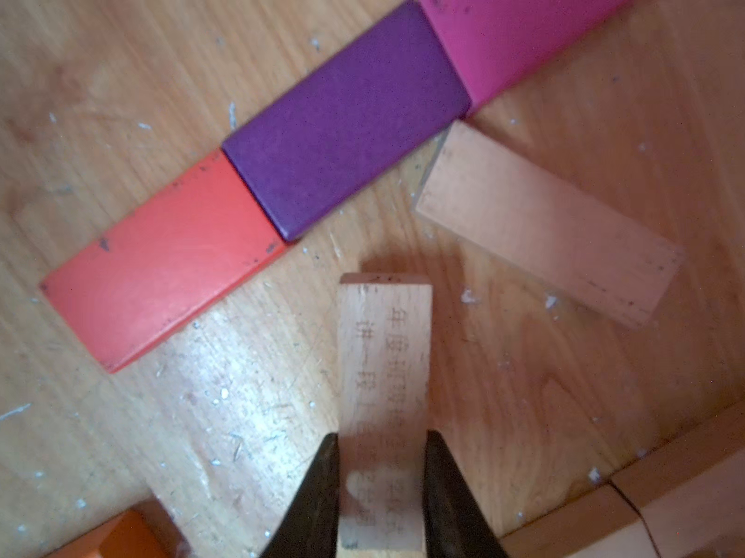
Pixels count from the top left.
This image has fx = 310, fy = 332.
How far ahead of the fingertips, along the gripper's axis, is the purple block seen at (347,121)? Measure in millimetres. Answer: 25 millimetres.
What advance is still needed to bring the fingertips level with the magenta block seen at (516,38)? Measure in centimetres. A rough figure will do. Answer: 3 centimetres.
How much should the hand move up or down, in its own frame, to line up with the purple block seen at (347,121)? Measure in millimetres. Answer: 84 millimetres up.
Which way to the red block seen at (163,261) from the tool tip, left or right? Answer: Left.
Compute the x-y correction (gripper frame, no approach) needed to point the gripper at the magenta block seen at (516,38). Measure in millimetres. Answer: 33 millimetres right; 102 millimetres up.
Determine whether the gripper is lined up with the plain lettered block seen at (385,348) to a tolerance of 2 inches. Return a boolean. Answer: True
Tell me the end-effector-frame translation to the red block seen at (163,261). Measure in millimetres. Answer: 60 millimetres left; 53 millimetres up; 13 millimetres forward.
